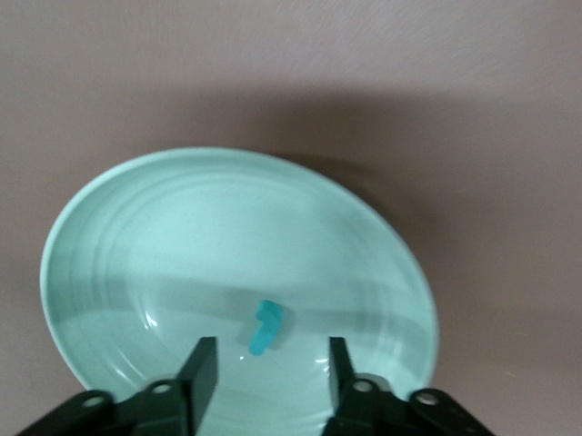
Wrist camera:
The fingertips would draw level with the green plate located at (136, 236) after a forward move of 2.2 cm.
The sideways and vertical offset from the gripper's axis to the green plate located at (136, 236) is 7.1 cm left and 5.3 cm up.
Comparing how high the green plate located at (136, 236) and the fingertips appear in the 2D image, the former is higher.
